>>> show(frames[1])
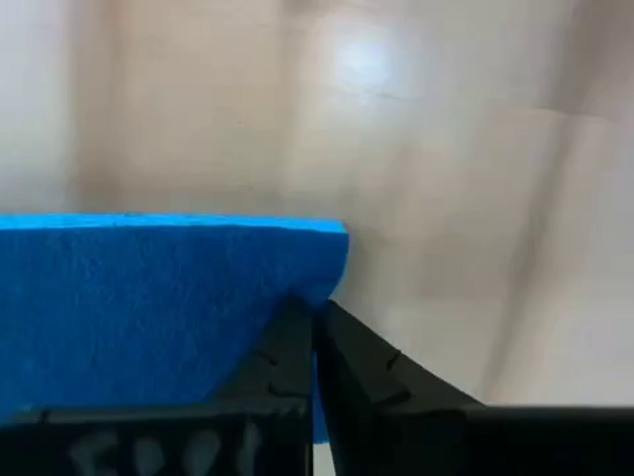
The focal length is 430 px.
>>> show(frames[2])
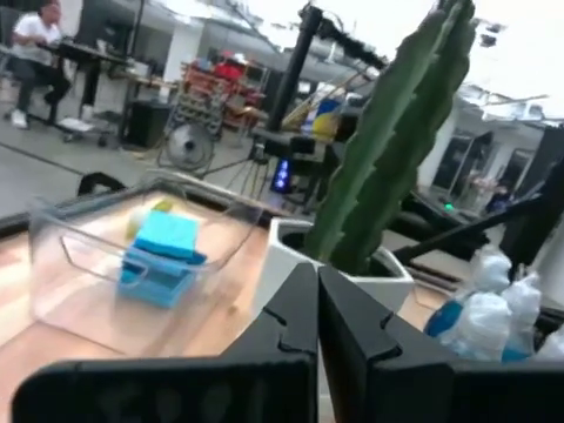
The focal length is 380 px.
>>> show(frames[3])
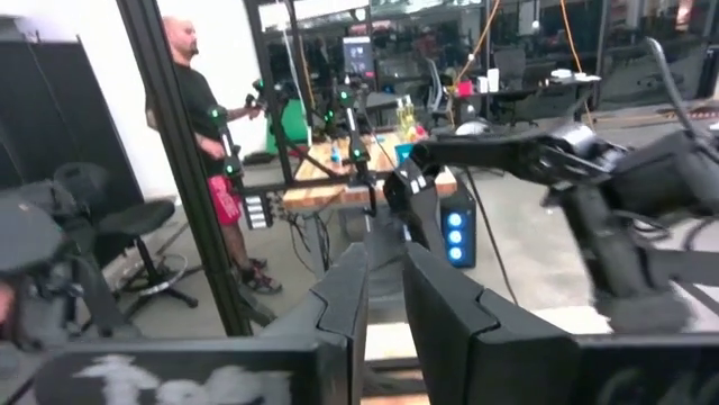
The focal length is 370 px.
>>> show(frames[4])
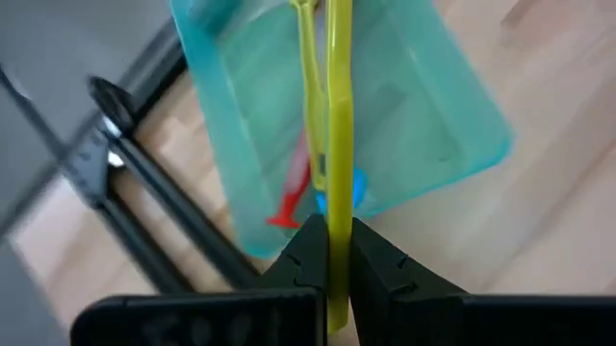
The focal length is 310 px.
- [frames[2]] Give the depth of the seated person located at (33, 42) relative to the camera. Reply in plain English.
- The camera is 291.3 cm from the seated person located at (33, 42).
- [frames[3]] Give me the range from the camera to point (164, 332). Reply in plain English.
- About 214.5 cm.
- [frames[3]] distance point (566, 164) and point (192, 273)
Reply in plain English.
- Best guess: 281.5 cm.
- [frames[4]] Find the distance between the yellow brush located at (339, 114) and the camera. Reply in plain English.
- 8.2 cm from the camera.
